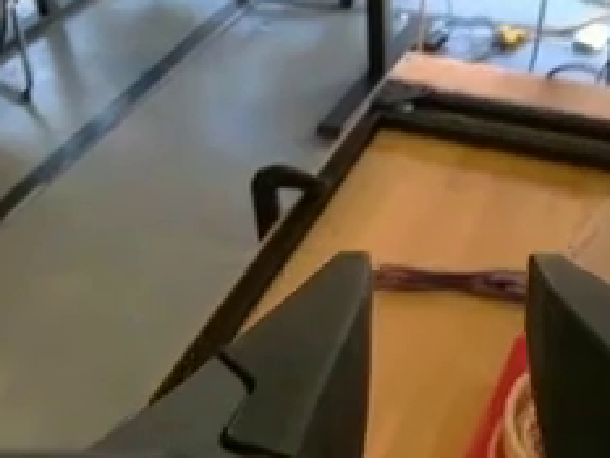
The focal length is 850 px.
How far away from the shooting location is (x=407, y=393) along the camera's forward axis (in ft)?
2.241

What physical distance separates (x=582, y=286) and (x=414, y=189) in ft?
2.606

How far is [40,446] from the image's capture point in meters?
1.727

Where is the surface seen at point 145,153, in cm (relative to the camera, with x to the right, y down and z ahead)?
(-46.0, -22.4, 249.2)

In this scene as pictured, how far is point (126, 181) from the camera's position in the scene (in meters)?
2.382

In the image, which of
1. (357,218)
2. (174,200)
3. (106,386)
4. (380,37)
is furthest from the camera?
(380,37)

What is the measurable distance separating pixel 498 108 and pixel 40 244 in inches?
60.72

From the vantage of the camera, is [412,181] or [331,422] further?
[412,181]

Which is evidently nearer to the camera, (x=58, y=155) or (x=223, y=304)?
(x=223, y=304)

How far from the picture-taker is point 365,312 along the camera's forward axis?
9.4cm

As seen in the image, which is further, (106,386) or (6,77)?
(6,77)

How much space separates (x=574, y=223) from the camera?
0.820 m

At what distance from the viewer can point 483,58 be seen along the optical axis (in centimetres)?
268.6

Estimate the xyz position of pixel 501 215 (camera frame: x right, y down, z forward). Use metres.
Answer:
(0.196, -0.014, 0.836)

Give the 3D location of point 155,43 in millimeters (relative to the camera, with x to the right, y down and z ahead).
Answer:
(-531, -668, 3028)

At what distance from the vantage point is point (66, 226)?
2.257m

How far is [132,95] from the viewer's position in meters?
2.758

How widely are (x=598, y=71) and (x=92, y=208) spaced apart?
5.134 ft

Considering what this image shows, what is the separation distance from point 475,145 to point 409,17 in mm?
2114

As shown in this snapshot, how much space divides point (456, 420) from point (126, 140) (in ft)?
6.690

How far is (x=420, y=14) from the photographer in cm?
291.7

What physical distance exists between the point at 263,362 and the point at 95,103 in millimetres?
2767

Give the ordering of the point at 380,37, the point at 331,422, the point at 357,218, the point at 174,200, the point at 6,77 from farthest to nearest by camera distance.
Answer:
the point at 6,77 → the point at 380,37 → the point at 174,200 → the point at 357,218 → the point at 331,422
